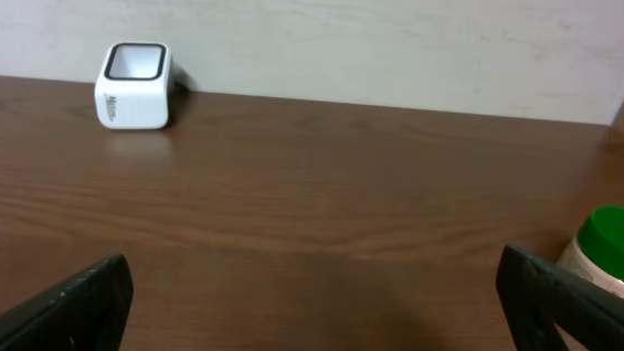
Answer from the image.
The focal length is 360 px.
[request] What's the fingertip-to-target distance if the target is the ribbed green cap, in cm?
[reply] 27.3 cm
